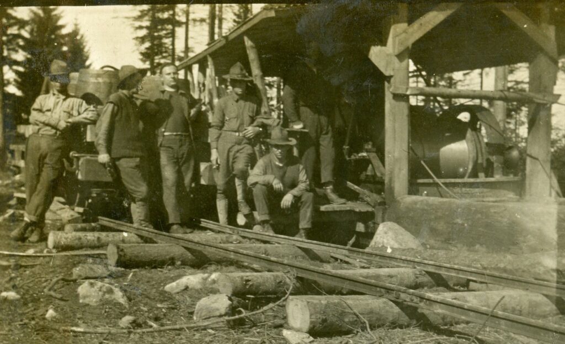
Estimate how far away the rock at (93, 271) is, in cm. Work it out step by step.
Endpoints: (71, 272), (110, 271)
Real size: about 40.8 cm
Apparent size = sqrt((110 - 71)^2 + (272 - 271)^2) = 39 px
Focal length: about 580 px
Distance = focal length * real size / apparent size = 580 * 40.8 / 39 = 606.8 cm
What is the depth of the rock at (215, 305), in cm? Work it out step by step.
Endpoints: (193, 310), (232, 303)
Real size: about 32.7 cm
Apparent size = sqrt((232 - 193)^2 + (310 - 303)^2) = 40 px
Distance = focal length * real size / apparent size = 580 * 32.7 / 40 = 474.1 cm
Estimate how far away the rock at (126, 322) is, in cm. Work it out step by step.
Endpoints: (118, 321), (136, 321)
Real size: about 13.9 cm
Apparent size = 136 - 118 = 18 px
Distance = focal length * real size / apparent size = 580 * 13.9 / 18 = 447.9 cm
